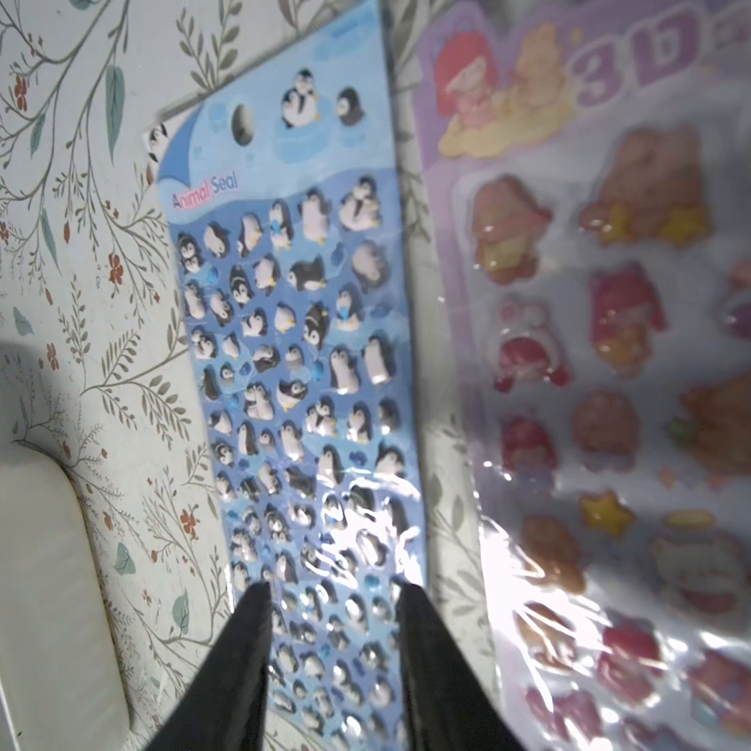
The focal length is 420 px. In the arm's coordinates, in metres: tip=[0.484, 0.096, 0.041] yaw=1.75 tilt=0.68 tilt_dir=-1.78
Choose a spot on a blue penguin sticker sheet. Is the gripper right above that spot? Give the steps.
Blue penguin sticker sheet: pixel (276, 178)
Going straight down, the gripper lands at: (406, 539)
Error right in the image ~ -0.044 m
Error up in the image ~ 0.093 m
Image right, in the arm's axes = (cos(yaw), sin(yaw)) = (cos(1.75), sin(1.75)) = (-0.178, 0.984)
Image up, in the arm's axes = (-sin(yaw), cos(yaw)) = (-0.984, -0.178)
Move = error right * image right + error up * image up = -0.044 * (-0.178, 0.984) + 0.093 * (-0.984, -0.178) = (-0.084, -0.060) m
New position = tip + move = (0.484, 0.096) + (-0.084, -0.060) = (0.400, 0.036) m
Length of the move = sqrt((-0.084)**2 + (-0.060)**2) = 0.103 m
Lined up (within 0.02 m)? 0.103 >= 0.02, so no
